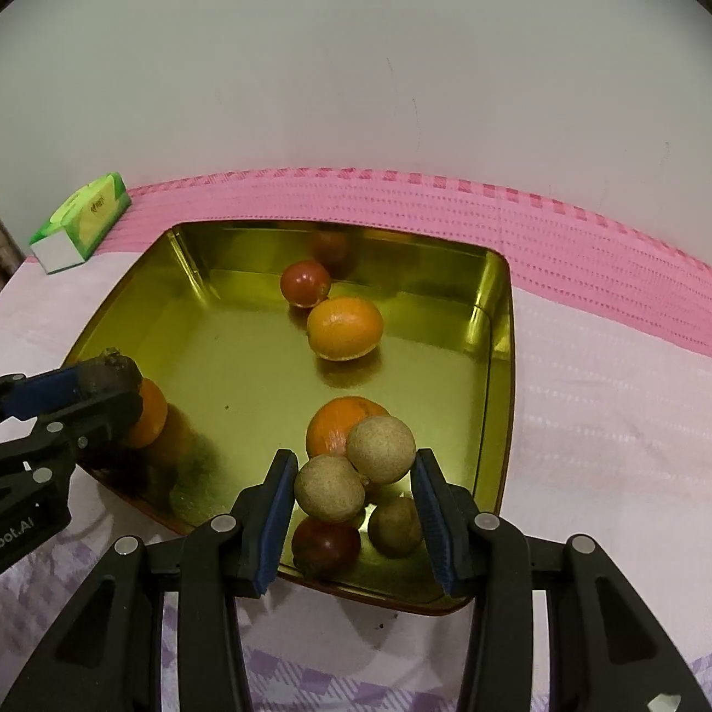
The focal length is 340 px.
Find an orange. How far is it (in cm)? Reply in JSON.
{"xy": [329, 429], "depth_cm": 13.5}
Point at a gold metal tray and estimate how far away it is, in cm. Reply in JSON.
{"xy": [205, 320], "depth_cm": 21.8}
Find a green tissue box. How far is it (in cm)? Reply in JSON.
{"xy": [101, 204], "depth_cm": 30.2}
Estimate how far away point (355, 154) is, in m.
0.305
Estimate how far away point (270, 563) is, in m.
0.073
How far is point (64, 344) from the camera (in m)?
0.225
